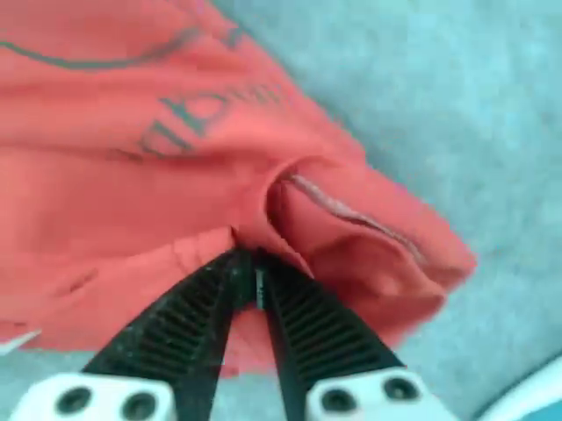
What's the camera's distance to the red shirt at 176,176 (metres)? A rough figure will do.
0.14 metres.

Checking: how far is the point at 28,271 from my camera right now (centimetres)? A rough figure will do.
16 centimetres.

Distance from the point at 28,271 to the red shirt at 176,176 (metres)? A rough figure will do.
0.08 metres.

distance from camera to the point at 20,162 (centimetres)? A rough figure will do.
14 centimetres.

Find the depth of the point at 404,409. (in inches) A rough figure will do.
3 inches.

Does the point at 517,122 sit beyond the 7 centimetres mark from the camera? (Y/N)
Y.

